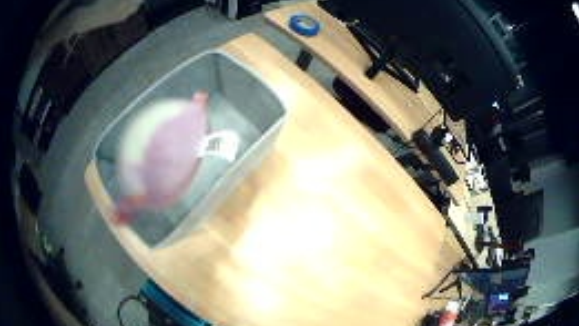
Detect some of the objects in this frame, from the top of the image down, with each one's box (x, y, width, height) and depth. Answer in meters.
blue tape roll: [288, 13, 34, 22]; 0.515 m
gray plastic bin: [93, 51, 193, 195]; 0.386 m

